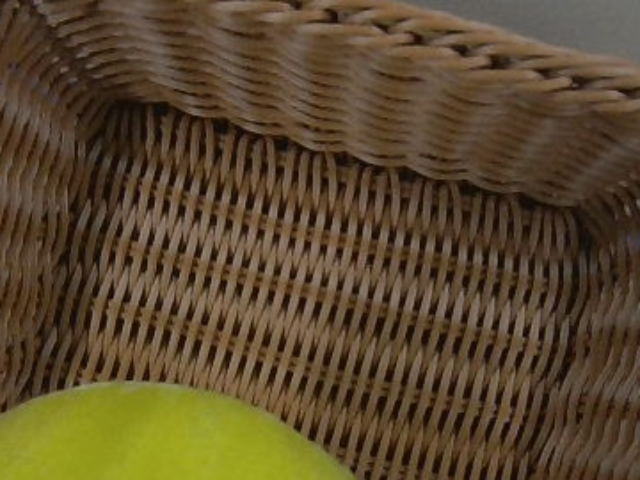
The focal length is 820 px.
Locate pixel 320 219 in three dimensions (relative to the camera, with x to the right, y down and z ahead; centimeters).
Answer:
(0.0, -0.7, 28.0)

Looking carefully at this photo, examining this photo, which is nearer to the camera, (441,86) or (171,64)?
(441,86)

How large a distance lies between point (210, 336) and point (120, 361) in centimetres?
3.2

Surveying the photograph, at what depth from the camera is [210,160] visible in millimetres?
280

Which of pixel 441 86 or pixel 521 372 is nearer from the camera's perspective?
pixel 441 86

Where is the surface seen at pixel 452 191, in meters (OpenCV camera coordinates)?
(0.045, -0.016, 0.280)

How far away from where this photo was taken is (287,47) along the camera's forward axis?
0.762 feet

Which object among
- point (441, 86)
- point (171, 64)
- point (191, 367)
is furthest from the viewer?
point (191, 367)

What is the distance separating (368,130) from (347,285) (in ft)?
0.172

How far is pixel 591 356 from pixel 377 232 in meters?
0.081

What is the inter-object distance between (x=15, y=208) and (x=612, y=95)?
0.179 meters

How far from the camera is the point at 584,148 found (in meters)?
0.246

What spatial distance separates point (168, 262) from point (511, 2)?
147 mm

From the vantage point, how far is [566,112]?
0.742 feet

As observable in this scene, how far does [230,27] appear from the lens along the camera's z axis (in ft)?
0.756

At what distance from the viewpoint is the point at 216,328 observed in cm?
27.8

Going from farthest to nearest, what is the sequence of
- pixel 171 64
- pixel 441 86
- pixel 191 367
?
pixel 191 367 → pixel 171 64 → pixel 441 86

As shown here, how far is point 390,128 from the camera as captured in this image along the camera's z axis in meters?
0.260

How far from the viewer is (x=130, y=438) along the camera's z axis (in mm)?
114

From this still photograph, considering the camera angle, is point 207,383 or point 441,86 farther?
point 207,383

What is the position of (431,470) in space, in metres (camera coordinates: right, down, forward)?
(0.038, 0.078, 0.277)

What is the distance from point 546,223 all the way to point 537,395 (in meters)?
0.058

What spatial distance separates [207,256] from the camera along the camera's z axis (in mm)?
279
